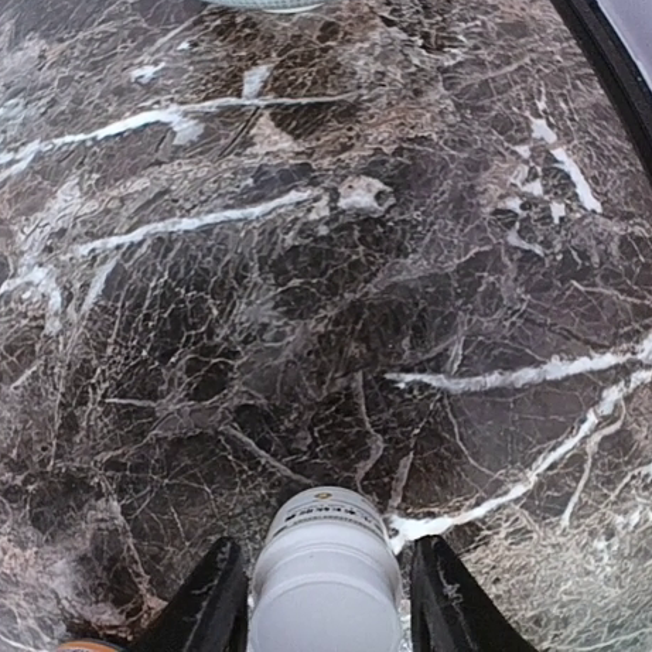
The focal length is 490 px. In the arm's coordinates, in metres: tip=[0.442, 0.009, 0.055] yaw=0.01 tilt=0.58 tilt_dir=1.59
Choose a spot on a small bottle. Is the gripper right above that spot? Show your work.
Small bottle: pixel (327, 573)
Where the gripper would land: (330, 559)
Offset right in the image: about 0.000 m
Offset up in the image: about 0.003 m
Image right, in the arm's axes = (cos(yaw), sin(yaw)) = (cos(0.01), sin(0.01)) = (1.000, 0.010)
Image up, in the arm's axes = (-sin(yaw), cos(yaw)) = (-0.010, 1.000)
Move = offset right * image right + offset up * image up = 0.000 * (1.000, 0.010) + 0.003 * (-0.010, 1.000) = (0.000, 0.003) m
Target = tip + move = (0.442, 0.009) + (0.000, 0.003) = (0.442, 0.012) m
Distance to move = sqrt(0.000^2 + 0.003^2) = 0.003 m
Lined up (within 0.02 m)? 0.003 < 0.02, so yes
